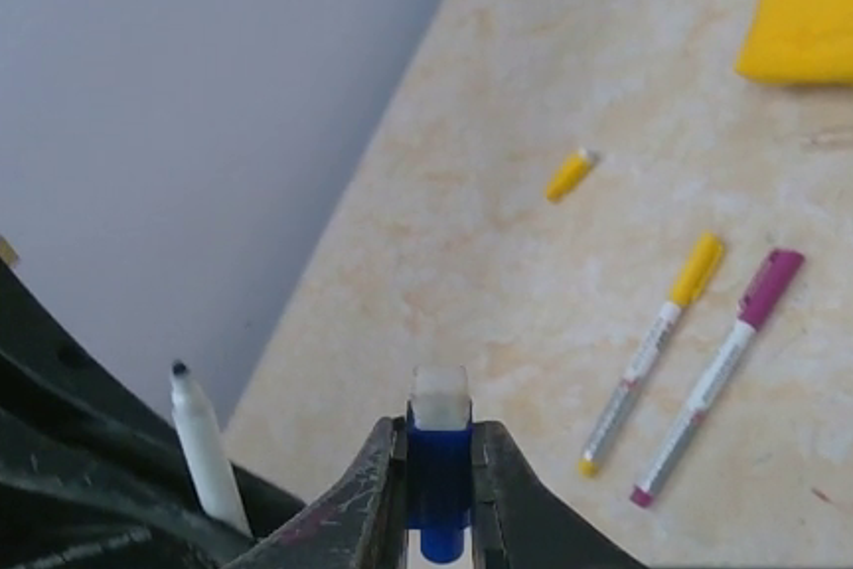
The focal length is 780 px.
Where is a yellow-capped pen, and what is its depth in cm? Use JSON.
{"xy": [701, 261], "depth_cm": 39.7}
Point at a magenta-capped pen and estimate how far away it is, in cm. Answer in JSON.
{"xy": [780, 265], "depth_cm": 36.1}
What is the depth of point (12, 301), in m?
0.206
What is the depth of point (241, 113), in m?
0.752
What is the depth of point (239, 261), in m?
0.775
